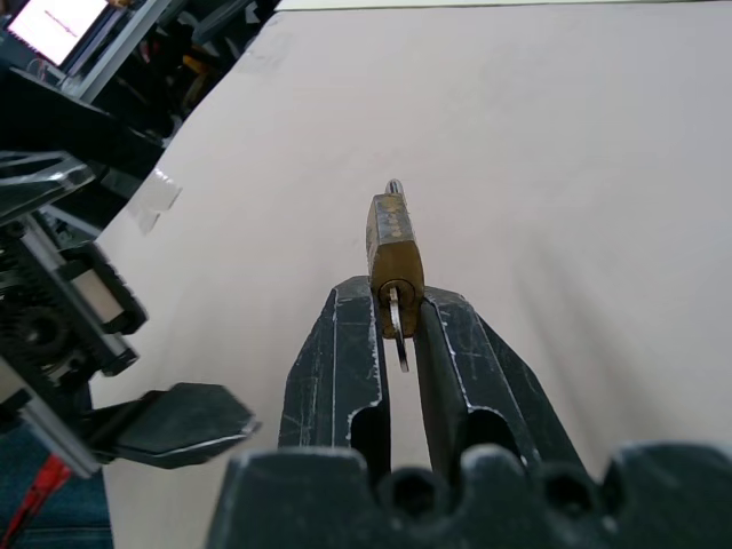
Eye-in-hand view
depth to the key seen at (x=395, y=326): 8.8 centimetres
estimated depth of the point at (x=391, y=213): 10.1 centimetres
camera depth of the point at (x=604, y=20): 21.8 centimetres
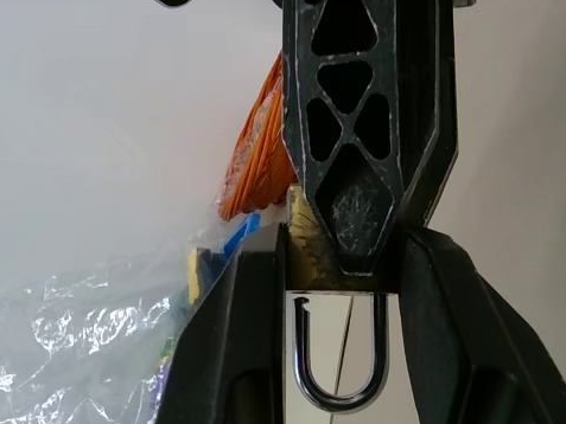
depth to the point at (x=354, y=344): 29.9 centimetres
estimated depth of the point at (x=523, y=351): 6.2 centimetres
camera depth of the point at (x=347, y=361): 30.0 centimetres
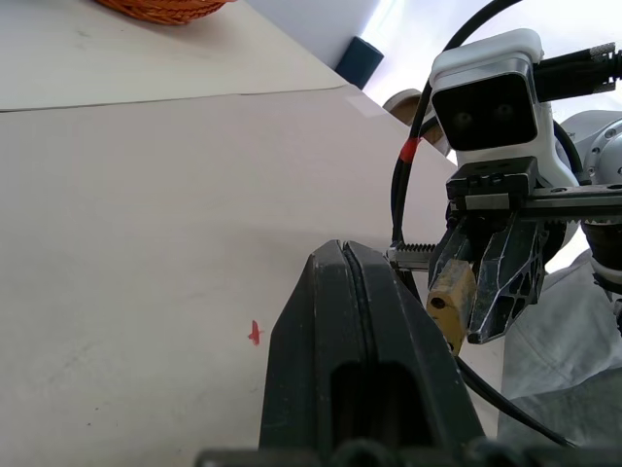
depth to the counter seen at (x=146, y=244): 22.0 centimetres
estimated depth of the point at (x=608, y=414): 71.2 centimetres
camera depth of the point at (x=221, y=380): 18.6 centimetres
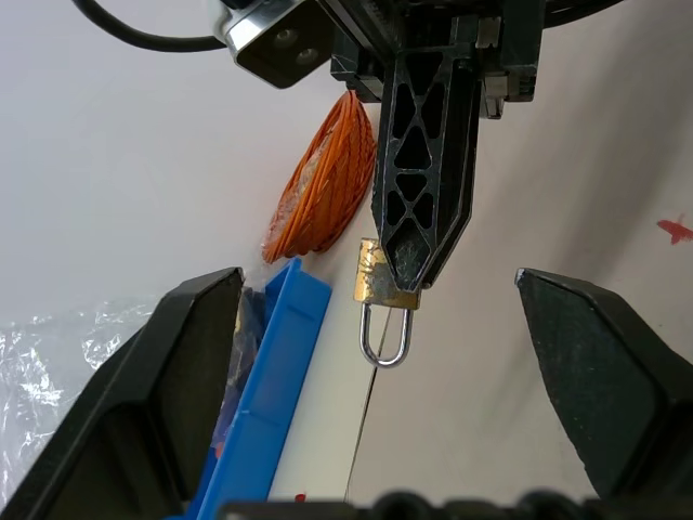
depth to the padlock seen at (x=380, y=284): 13.5 centimetres
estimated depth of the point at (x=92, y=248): 60.3 centimetres
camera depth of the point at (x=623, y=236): 16.7 centimetres
